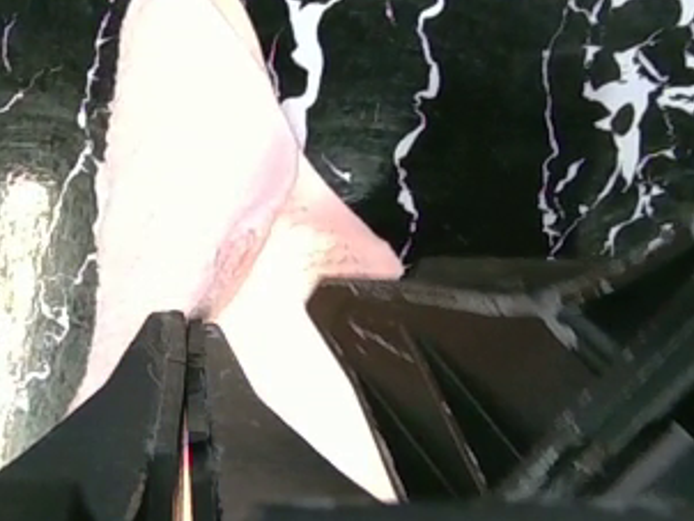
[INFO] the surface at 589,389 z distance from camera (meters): 0.171
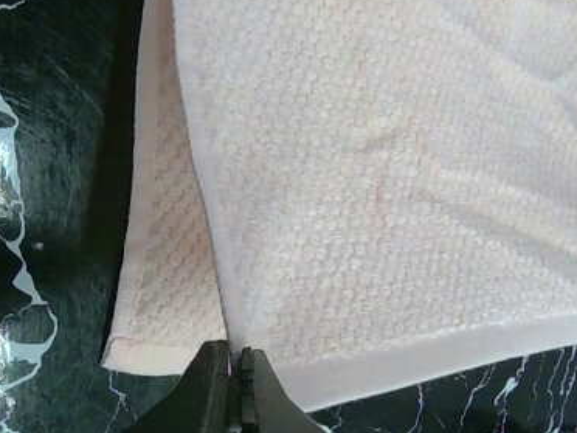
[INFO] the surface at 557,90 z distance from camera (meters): 0.287
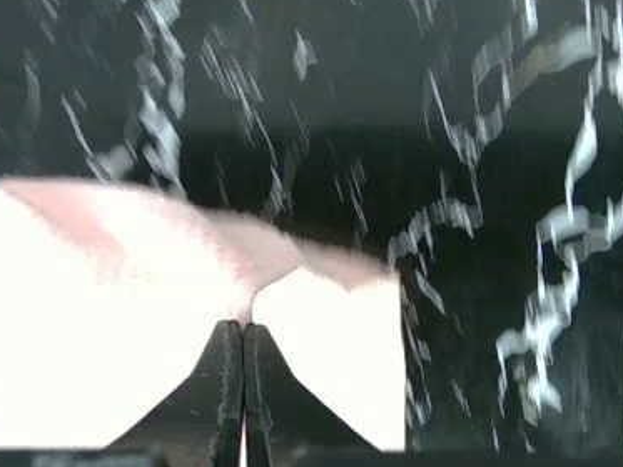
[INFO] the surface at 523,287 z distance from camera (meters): 0.287
